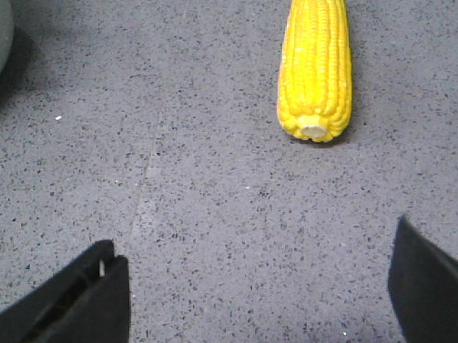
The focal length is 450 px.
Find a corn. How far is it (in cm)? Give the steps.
Location: (314, 105)
Edge pixels: (282, 53), (350, 53)
Size in pixels = 350 − 282 = 68 px
True size ≈ 4.8 cm
Depth = focal length × true size ÷ size in pixels = 450 × 4.8 ÷ 68 = 31.8 cm
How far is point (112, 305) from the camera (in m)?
0.10
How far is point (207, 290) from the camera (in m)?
0.27
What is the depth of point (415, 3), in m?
0.41
